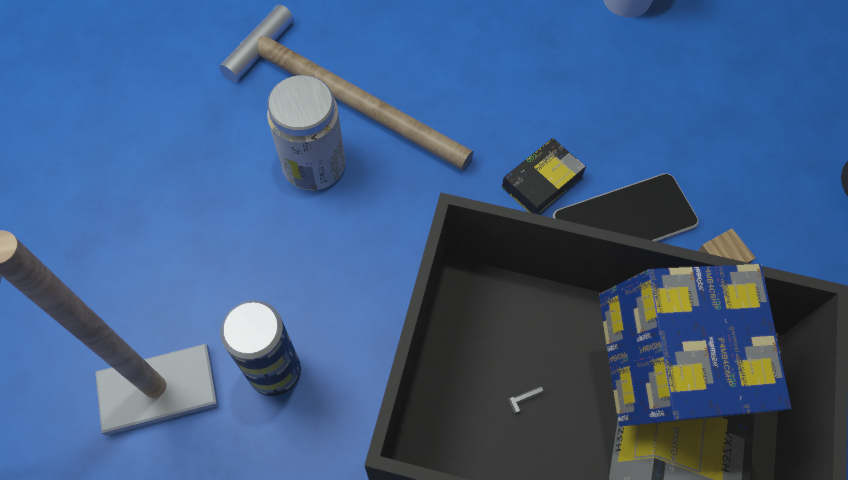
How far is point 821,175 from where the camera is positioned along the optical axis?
0.897 metres

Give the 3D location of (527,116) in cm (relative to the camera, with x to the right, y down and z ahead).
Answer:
(12.2, -14.5, 92.6)

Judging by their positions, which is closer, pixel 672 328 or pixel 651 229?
pixel 672 328

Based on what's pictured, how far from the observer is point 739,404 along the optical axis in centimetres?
60.2

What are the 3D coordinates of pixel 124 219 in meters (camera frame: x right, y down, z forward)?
(-0.328, -0.022, 0.860)

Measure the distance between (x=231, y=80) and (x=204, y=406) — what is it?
39.5cm

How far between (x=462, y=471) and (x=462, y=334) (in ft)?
0.448

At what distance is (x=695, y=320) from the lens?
61.4cm

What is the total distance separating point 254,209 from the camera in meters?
0.867

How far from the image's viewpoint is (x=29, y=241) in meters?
0.846

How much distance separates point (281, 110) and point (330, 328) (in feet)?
0.741

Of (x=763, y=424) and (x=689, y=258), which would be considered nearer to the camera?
(x=689, y=258)

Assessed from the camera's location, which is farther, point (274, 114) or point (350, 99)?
point (350, 99)

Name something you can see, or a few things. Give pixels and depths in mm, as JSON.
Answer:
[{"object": "phone", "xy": [637, 210], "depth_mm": 865}, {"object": "hex key", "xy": [524, 397], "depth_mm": 772}]

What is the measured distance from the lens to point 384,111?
0.896m

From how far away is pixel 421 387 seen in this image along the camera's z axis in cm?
78.1

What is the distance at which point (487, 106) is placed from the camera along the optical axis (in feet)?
3.055

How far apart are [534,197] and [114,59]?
53.3 cm
